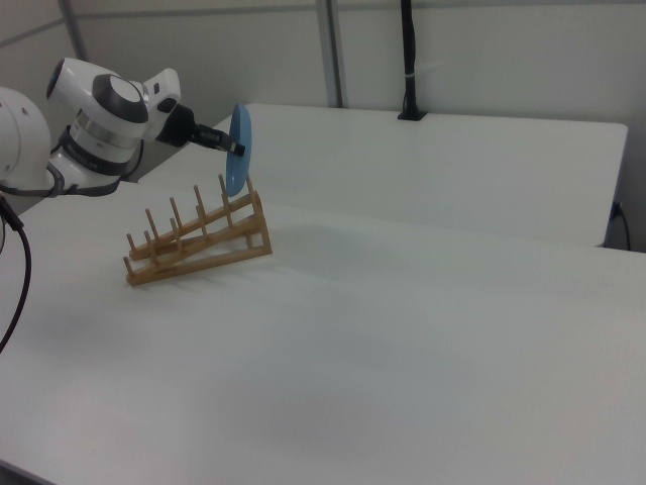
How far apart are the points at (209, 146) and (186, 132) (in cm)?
6.3
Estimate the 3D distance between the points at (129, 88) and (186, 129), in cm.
14.5
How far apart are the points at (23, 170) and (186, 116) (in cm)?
38.8
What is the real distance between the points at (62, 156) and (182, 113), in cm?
22.5
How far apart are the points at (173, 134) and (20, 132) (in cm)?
38.8
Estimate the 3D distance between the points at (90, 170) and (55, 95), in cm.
12.9
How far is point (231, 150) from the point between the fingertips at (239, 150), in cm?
2.7
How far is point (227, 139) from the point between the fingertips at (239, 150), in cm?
6.2
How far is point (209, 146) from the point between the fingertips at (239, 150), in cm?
7.9
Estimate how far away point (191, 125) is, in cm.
108.2
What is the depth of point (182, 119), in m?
1.070
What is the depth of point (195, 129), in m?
1.088
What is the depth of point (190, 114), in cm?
108.5
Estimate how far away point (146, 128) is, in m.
1.035
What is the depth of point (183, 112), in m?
1.075
